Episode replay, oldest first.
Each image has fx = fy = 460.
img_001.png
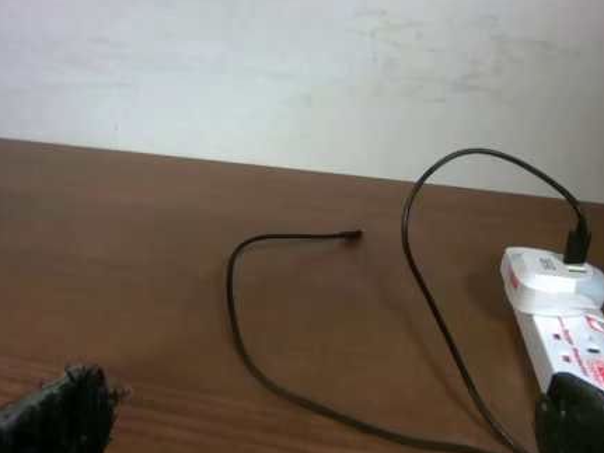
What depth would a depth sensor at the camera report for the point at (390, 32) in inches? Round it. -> 21 in
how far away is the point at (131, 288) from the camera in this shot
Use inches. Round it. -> 16 in
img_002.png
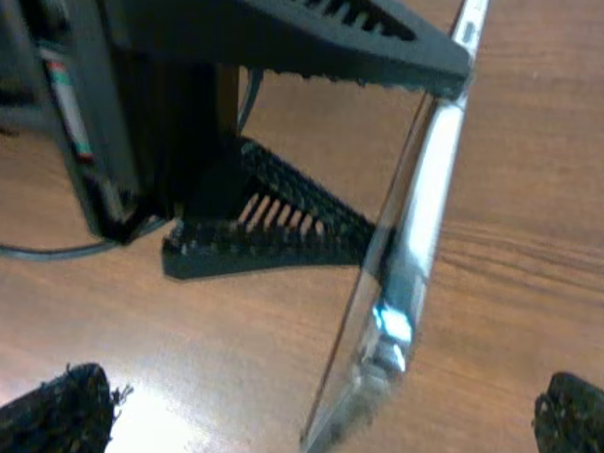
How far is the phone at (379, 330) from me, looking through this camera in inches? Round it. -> 3 in
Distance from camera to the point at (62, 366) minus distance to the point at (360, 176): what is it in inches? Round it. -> 3 in
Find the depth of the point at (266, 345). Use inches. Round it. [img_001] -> 13 in
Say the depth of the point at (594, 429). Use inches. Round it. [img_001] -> 3 in
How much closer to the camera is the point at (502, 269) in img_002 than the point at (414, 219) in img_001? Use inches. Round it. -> 8 in
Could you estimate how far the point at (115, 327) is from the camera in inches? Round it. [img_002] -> 18 in
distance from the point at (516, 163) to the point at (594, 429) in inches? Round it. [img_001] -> 22 in
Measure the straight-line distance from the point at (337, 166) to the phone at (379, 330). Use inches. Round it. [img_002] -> 13 in
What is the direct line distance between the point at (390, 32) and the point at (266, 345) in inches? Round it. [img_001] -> 16 in
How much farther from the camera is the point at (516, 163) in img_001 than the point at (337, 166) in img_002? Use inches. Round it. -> 7 in
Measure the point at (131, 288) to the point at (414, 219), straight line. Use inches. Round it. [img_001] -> 12 in
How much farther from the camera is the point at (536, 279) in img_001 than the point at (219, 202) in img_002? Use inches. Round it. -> 6 in
